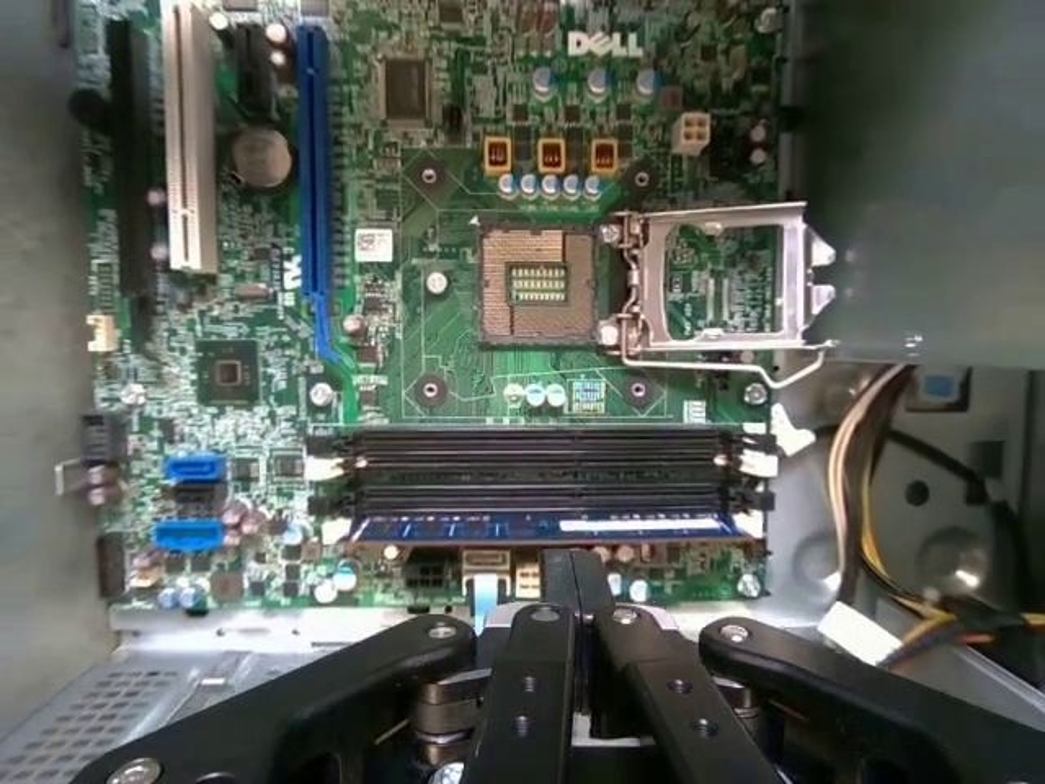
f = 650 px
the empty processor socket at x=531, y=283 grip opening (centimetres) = 4
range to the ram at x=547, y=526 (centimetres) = 22
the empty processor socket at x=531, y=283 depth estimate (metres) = 0.23
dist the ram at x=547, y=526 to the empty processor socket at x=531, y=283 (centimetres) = 8
